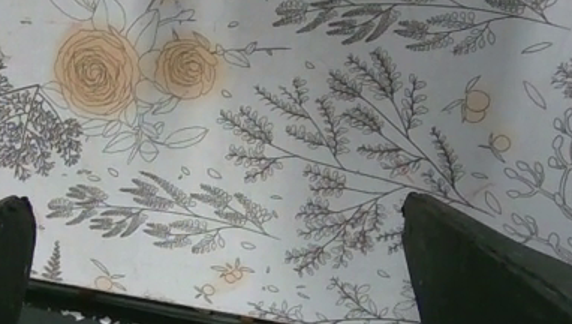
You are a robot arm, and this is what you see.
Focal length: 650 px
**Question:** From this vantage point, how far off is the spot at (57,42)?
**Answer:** Relative to the camera, the spot at (57,42) sits at a depth of 27.8 centimeters.

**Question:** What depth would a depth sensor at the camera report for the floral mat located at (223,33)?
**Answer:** The camera sees the floral mat located at (223,33) at a depth of 27.0 centimeters.

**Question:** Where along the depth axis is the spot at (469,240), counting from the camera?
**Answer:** The distance from the camera to the spot at (469,240) is 11.7 centimeters.

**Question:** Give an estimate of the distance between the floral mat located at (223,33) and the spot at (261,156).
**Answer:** The distance separating the floral mat located at (223,33) and the spot at (261,156) is roughly 5.6 centimeters.

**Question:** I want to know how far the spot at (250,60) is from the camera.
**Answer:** Along the camera's viewing axis, the spot at (250,60) is 27.2 centimeters out.

